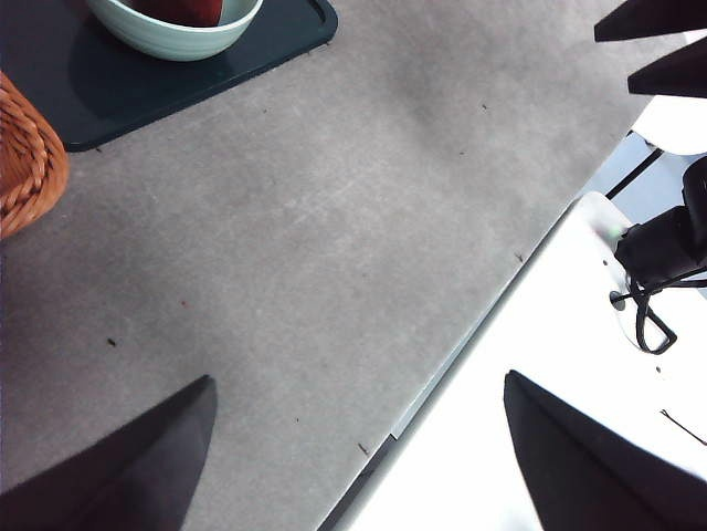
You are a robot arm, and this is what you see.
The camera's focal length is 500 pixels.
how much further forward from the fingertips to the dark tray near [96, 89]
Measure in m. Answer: 0.234 metres
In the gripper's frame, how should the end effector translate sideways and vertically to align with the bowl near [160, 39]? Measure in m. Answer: 0.125 metres to the left, 0.093 metres up
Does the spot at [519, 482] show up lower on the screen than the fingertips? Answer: yes
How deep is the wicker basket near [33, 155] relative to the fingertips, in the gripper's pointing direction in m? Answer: 0.132 metres
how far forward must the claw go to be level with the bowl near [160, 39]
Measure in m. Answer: 0.235 metres
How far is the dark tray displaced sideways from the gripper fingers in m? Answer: 0.169 metres to the left
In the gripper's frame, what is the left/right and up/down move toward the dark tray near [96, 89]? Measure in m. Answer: 0.169 metres to the left, 0.064 metres up
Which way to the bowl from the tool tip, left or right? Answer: left
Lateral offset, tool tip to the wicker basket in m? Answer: 0.153 metres to the left
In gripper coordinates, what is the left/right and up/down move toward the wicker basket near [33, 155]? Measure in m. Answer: 0.153 metres to the left, 0.037 metres up
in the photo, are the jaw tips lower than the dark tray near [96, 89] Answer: yes
